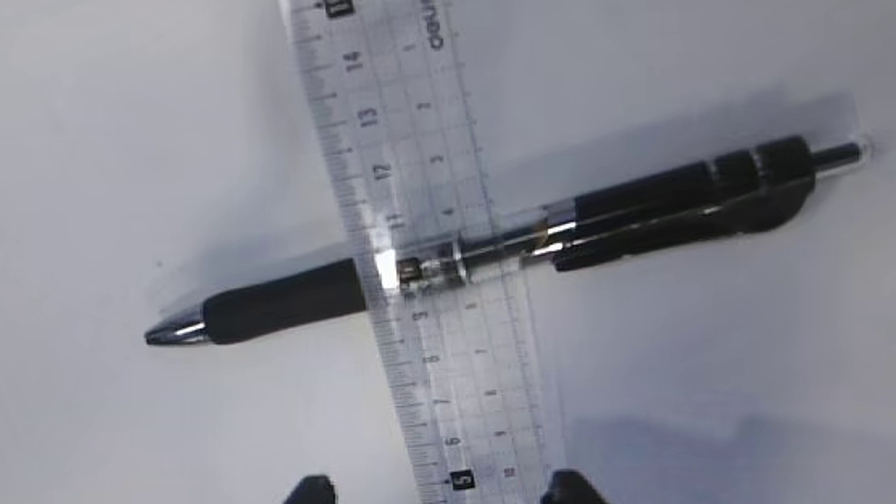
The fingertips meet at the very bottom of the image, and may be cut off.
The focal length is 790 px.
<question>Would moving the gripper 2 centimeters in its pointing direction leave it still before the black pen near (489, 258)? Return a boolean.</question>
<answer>true</answer>
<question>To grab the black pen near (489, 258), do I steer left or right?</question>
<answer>right</answer>
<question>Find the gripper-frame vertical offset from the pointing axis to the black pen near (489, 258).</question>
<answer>up by 2.1 centimeters</answer>
